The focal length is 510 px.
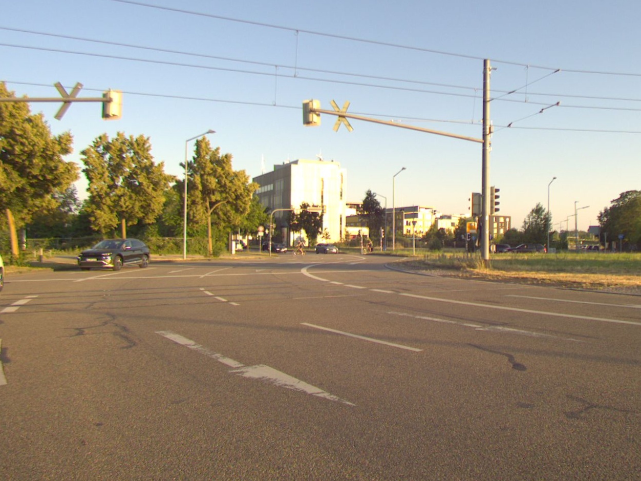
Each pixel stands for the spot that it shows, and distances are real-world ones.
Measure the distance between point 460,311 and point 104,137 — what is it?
116 feet

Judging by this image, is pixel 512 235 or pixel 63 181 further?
pixel 512 235

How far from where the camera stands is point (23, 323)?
965 cm

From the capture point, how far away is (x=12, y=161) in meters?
29.4

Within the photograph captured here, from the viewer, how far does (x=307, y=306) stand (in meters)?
11.1

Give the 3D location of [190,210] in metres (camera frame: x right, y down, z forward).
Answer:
(-11.68, -2.72, 48.41)

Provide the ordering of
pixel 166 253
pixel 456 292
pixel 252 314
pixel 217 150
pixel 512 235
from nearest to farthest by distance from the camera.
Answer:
1. pixel 252 314
2. pixel 456 292
3. pixel 217 150
4. pixel 166 253
5. pixel 512 235

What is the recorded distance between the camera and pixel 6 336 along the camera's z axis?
8404mm

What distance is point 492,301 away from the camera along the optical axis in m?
11.3

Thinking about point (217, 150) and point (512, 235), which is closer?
point (217, 150)

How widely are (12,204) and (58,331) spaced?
917 inches

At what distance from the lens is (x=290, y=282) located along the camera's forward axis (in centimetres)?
1786

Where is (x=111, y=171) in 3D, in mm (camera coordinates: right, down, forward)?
(-15079, -4897, 39290)

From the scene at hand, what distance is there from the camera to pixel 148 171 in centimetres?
3866

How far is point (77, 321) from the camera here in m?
9.97

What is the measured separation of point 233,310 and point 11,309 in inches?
197

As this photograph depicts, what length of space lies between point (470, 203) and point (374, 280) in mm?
5995

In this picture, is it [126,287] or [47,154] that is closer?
[126,287]

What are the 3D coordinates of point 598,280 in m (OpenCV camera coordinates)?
(9.09, 1.28, 15.80)

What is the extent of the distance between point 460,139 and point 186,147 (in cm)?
2832

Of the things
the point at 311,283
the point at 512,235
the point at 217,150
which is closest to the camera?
the point at 311,283

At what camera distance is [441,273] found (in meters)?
20.3

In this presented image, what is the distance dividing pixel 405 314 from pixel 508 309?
221 cm
